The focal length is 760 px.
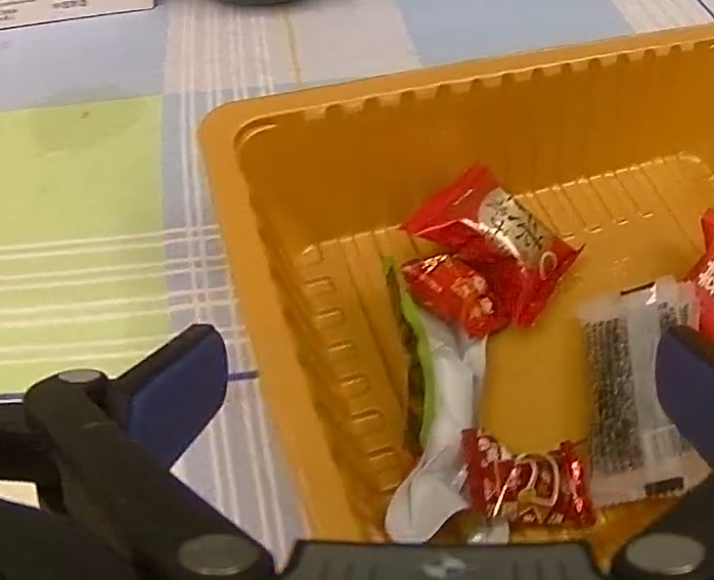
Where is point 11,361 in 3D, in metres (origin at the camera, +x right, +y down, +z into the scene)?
(-0.143, 0.034, 0.294)

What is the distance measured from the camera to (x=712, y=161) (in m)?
0.356

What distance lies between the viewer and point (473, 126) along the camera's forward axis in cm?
31.6

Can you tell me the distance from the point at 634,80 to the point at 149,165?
23.5 centimetres

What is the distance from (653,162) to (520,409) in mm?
159

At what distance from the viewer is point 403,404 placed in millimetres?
289

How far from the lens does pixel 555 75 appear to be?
31.1 centimetres

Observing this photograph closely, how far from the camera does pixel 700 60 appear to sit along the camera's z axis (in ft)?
1.082

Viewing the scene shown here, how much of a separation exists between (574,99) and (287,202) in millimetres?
134

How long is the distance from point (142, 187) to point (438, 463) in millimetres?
196

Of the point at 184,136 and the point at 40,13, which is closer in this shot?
the point at 184,136

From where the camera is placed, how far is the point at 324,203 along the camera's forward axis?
31.8 centimetres

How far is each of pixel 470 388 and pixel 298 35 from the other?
0.840 feet

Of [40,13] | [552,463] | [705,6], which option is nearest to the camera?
[552,463]

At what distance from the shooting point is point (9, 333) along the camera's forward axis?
30.2 centimetres

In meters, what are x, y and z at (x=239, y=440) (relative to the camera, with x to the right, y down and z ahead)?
(-0.044, 0.057, 0.282)

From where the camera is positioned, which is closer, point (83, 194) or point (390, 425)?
point (390, 425)

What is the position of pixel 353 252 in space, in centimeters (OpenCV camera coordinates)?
(-0.2, -1.6, 32.9)

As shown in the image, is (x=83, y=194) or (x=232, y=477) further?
(x=83, y=194)

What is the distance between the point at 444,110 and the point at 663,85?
0.114 m

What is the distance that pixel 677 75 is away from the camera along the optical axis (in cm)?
33.0

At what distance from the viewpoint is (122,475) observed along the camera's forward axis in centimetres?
8.0

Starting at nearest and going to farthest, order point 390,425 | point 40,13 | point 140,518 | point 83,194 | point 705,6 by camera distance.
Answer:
point 140,518, point 390,425, point 83,194, point 40,13, point 705,6
